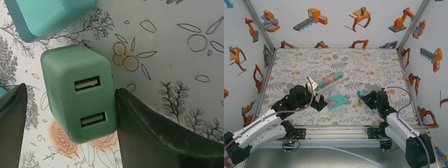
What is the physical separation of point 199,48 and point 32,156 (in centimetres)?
18.6

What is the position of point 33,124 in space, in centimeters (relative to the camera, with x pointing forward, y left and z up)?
(23.1, 6.6, -3.4)

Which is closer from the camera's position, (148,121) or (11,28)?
(148,121)

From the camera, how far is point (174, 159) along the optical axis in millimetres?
65

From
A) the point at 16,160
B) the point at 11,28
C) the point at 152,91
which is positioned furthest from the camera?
the point at 11,28

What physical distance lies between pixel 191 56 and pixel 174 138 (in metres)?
0.054

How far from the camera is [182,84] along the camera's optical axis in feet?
0.443

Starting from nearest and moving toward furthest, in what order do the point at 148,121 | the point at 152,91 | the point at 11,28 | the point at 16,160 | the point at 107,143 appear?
1. the point at 148,121
2. the point at 16,160
3. the point at 152,91
4. the point at 107,143
5. the point at 11,28

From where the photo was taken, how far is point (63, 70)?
127 mm

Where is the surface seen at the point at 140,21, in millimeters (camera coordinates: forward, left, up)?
(136, -14, 31)

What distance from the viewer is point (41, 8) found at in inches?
5.36

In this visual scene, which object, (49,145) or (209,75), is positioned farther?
(49,145)

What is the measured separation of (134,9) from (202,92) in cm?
4.9

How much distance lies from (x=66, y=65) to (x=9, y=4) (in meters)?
0.058

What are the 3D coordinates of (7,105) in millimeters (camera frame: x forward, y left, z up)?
(108, 42, -9)

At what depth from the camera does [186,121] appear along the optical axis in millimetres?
141

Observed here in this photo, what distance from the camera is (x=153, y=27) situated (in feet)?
0.438

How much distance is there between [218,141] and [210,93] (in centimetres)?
2.3

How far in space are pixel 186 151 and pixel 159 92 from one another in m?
0.077

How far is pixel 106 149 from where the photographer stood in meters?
0.184

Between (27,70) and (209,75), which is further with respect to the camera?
(27,70)

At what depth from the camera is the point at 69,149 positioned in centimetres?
21.0

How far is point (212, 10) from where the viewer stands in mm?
115
